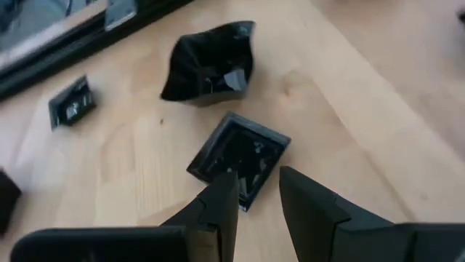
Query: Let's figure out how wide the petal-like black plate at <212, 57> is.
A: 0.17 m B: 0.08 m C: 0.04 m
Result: B
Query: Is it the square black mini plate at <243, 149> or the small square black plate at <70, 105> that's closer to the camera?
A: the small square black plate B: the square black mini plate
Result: B
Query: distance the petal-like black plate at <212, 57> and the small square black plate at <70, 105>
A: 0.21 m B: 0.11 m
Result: A
